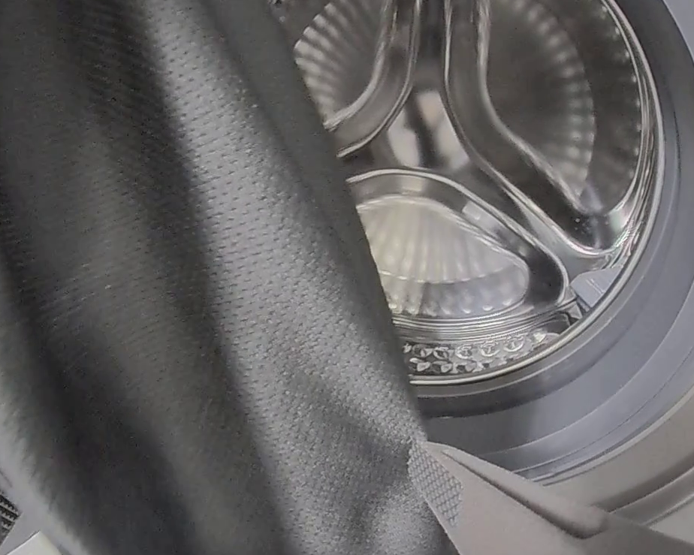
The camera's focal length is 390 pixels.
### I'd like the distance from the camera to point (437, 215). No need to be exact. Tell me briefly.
Point (437, 215) lies at roughly 459 mm from the camera.

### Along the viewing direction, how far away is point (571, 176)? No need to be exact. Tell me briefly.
Measured from the camera, point (571, 176) is 401 mm away.

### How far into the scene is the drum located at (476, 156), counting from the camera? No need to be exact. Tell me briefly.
From the viewpoint of this photo, the drum located at (476, 156) is 411 mm away.

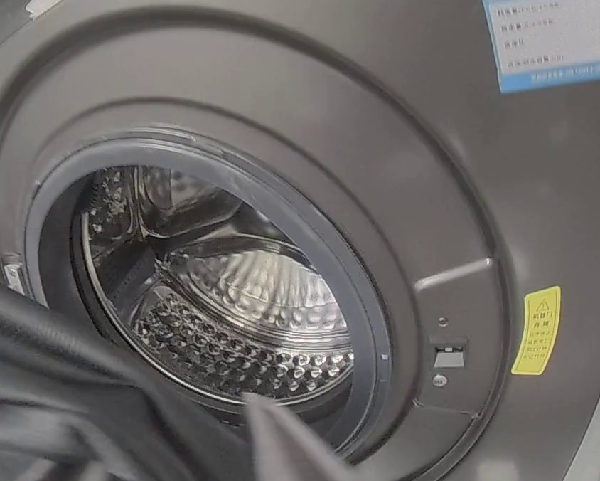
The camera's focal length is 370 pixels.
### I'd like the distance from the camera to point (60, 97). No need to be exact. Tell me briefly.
Point (60, 97) lies at roughly 204 mm from the camera.

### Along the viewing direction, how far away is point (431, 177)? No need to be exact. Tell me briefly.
Measured from the camera, point (431, 177) is 174 mm away.

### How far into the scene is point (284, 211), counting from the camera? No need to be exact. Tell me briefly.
From the viewpoint of this photo, point (284, 211) is 198 mm away.

